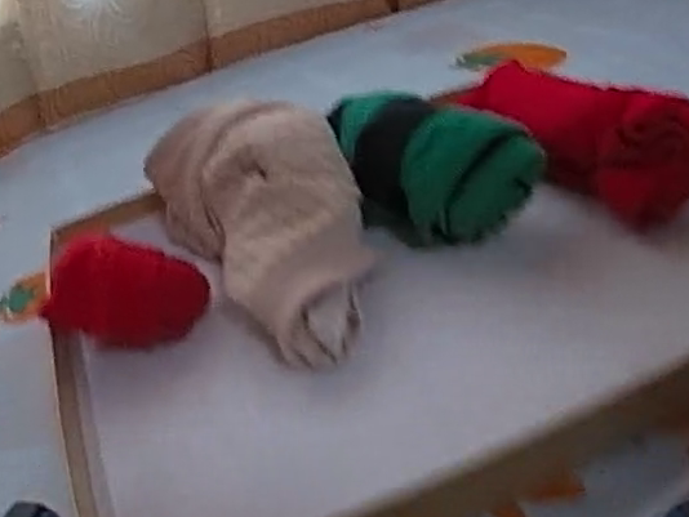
Input: Moving from the small red roll at (129,292) to the beige roll at (271,214), does the horizontal pixel coordinate increase?
Output: yes
Input: With x increasing to the right across the image, is the x-coordinate of the small red roll at (129,292) greater than that of the beige roll at (271,214)?
Output: no
Input: Which way should the larger red roll at (607,137) slide to get farther from the centre of the photo, left or right?
Output: right
Input: If the items were listed from top to bottom as they appear in the image, would the beige roll at (271,214) come before the small red roll at (129,292)?
Output: yes
